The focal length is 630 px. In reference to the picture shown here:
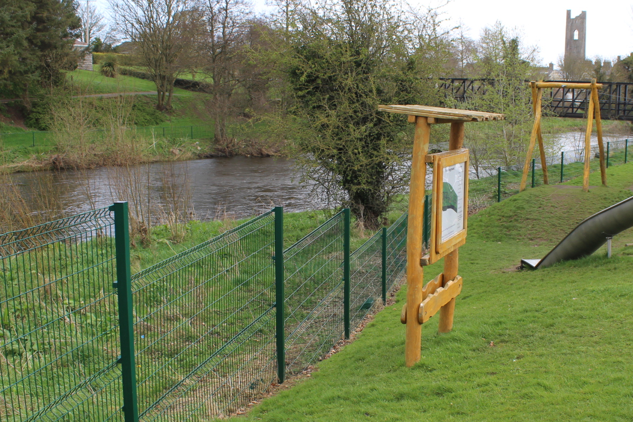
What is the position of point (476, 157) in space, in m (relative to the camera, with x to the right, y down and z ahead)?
(5.80, -1.93, 22.38)

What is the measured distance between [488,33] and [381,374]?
23633 millimetres

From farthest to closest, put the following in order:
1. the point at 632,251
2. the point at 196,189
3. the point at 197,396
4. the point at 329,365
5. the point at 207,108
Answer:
the point at 207,108 → the point at 196,189 → the point at 632,251 → the point at 329,365 → the point at 197,396

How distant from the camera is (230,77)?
4418 cm

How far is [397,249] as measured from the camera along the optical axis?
458 inches

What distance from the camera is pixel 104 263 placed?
13.1ft

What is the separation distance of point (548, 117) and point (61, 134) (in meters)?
20.6

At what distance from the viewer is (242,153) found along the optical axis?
139 ft

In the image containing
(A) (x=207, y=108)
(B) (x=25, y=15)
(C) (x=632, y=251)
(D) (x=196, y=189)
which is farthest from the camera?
(A) (x=207, y=108)

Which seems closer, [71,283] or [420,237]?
[71,283]

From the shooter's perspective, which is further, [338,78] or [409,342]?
[338,78]

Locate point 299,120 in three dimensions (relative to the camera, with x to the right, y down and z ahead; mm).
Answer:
(-371, -2134, 15029)

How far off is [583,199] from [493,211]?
2.31 metres

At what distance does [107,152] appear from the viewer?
19.9m

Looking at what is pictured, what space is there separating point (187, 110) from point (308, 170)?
1465 inches

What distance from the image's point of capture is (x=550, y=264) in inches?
382

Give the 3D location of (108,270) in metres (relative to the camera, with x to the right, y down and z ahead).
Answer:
(-1.44, 0.41, 4.55)

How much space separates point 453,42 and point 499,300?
9.83 meters

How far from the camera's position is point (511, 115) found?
22.7 meters

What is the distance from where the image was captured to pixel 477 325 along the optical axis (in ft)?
21.4

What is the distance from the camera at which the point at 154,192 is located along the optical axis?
24214 millimetres

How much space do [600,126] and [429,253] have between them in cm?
1487
